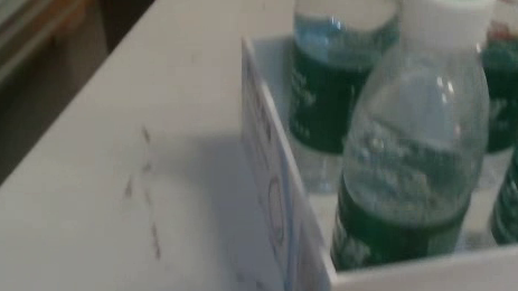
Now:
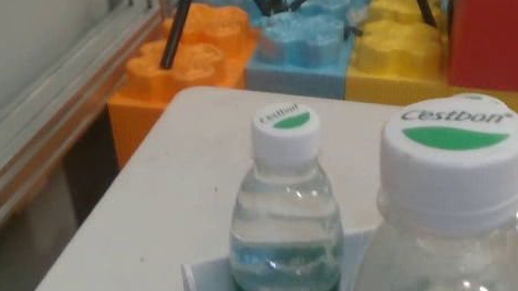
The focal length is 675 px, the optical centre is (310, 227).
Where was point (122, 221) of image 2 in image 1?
[171, 24]
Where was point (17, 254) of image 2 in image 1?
[54, 81]
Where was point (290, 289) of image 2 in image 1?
[349, 55]
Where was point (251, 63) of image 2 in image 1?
out of view
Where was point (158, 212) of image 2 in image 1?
[206, 19]
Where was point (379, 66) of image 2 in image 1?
out of view
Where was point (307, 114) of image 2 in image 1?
out of view
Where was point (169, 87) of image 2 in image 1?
out of view
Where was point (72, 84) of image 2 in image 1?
out of view
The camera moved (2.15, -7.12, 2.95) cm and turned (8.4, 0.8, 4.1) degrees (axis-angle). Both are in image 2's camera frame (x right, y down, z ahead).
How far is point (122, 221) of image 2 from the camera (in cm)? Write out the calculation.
In image 1: (171, 24)
Lens distortion: small
With the camera's turn undone = (171, 24) rotated by (-8.4, -0.8, -4.1) degrees = (155, 138)
Disparity in y = 138 - 221 = -83 px
Pixels from centre = 138 - 227 = -89 px
Depth = (focal length * move down - pixels from centre * move ahead) / disparity = (675 * (-7.12) - (-89) * 2.95) / (-83) = (-4806 - (-262.55)) / (-83) = -4543.45 / (-83) = 54.7 cm
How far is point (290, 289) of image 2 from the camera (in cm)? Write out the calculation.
In image 1: (349, 55)
Lens distortion: small
With the camera's turn undone = (349, 55) rotated by (-8.4, -0.8, -4.1) degrees = (330, 155)
Disparity in y = 155 - 289 = -134 px
Pixels from centre = 155 - 227 = -72 px
Depth = (focal length * move down - pixels from centre * move ahead) / disparity = (675 * (-7.12) - (-72) * 2.95) / (-134) = (-4806 - (-212.4)) / (-134) = -4593.6 / (-134) = 34.3 cm
